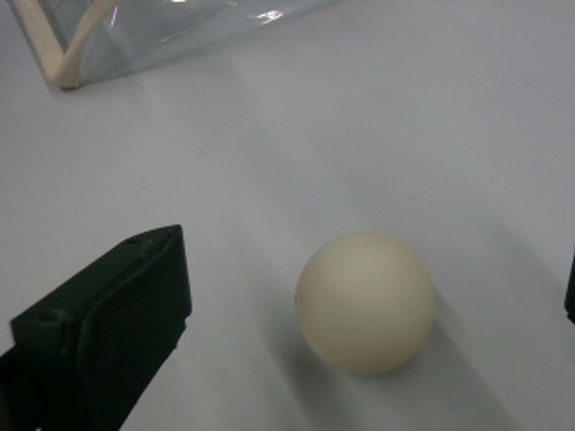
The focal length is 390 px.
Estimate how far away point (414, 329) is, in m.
0.099
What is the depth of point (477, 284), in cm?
13.6
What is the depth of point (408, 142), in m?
0.169
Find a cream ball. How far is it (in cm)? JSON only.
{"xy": [365, 302], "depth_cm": 9.4}
